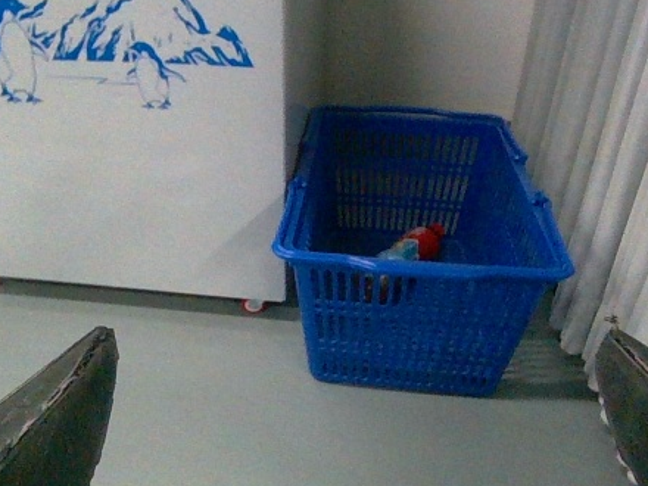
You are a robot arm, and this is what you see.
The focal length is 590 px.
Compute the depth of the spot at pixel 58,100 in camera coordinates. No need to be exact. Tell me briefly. The spot at pixel 58,100 sits about 71 cm away.
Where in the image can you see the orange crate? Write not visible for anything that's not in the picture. not visible
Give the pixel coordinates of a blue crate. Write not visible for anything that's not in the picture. 423,315
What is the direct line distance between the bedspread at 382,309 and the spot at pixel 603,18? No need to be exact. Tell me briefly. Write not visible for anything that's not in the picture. not visible
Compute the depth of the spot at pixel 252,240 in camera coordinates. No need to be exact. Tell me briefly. Roughly 83 cm.
